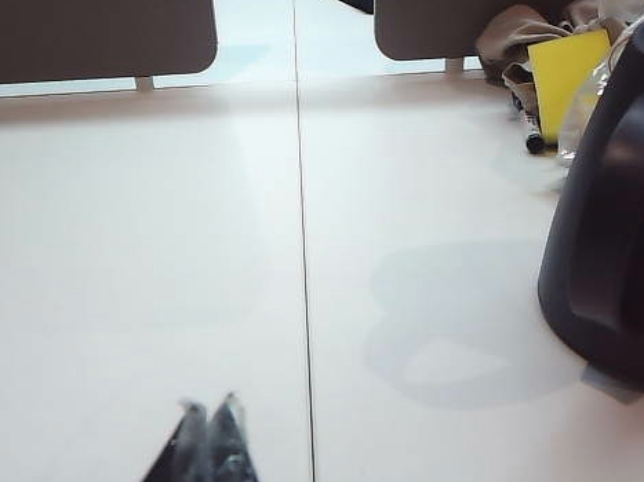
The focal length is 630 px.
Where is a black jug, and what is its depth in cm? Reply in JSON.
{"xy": [636, 237], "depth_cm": 27.9}
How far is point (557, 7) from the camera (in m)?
0.731
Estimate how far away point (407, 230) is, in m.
0.478
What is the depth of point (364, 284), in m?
0.422
